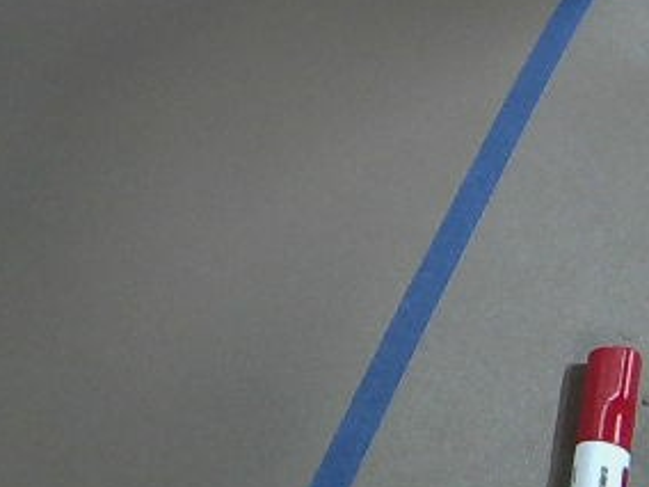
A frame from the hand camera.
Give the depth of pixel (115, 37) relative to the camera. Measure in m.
0.341 m
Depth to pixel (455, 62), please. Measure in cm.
37.4 cm
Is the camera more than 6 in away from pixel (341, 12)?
yep
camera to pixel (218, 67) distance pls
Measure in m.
0.346 m
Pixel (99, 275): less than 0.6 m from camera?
yep
